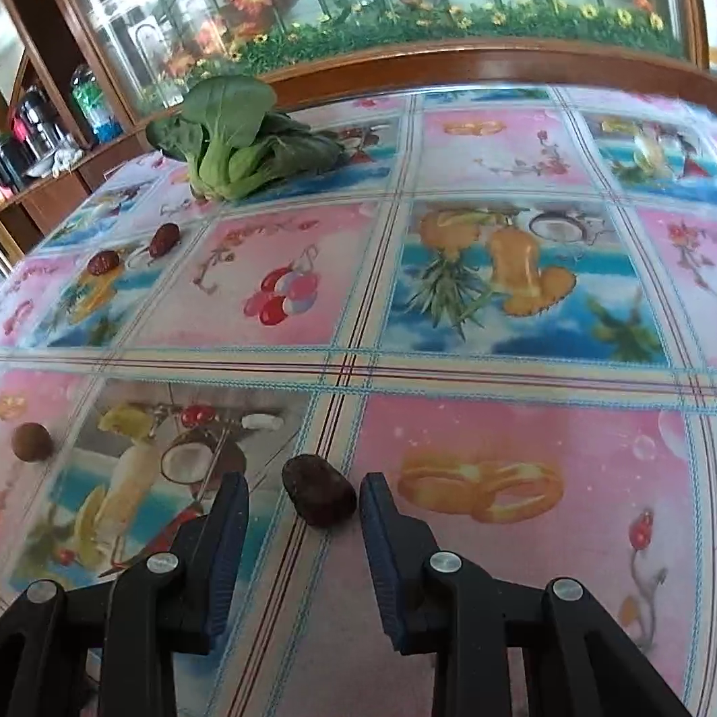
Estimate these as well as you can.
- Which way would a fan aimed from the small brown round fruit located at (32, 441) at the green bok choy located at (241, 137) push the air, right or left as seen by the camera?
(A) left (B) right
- B
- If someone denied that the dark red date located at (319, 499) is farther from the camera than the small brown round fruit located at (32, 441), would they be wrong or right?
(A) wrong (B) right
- B
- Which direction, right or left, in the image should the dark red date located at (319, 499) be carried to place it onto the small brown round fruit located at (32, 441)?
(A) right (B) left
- B
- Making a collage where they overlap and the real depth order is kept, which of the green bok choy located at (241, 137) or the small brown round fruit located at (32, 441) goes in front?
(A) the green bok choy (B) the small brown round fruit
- B
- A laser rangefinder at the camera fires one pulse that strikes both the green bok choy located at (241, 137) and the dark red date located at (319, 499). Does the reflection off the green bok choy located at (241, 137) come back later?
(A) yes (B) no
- A
